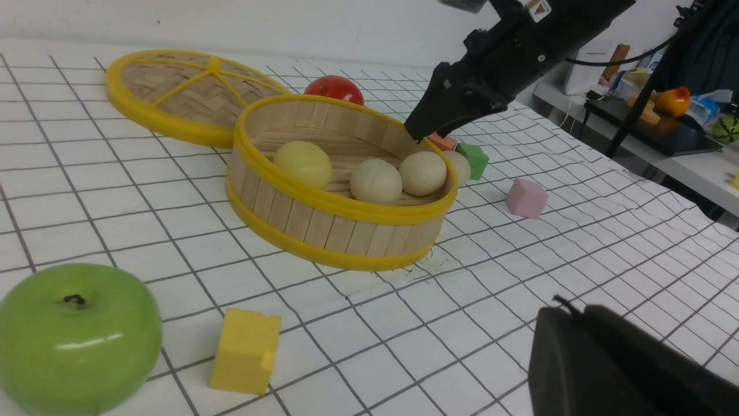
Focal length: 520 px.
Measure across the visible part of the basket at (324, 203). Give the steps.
True size ≈ 19.8 cm
Edges: (232, 147), (443, 220)
Apparent size = √((443 - 232)² + (220 - 147)²) = 223 px
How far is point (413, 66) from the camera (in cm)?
106.5
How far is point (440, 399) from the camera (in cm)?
35.7
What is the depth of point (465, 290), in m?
0.47
